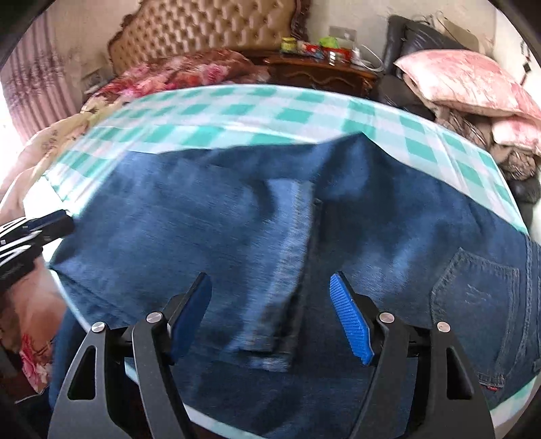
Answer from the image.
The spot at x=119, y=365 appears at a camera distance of 5.2 cm.
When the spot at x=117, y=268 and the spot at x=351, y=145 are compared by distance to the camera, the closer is the spot at x=117, y=268.
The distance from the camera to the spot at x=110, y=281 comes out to 14.8 cm.
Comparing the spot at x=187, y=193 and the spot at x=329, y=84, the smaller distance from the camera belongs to the spot at x=187, y=193.
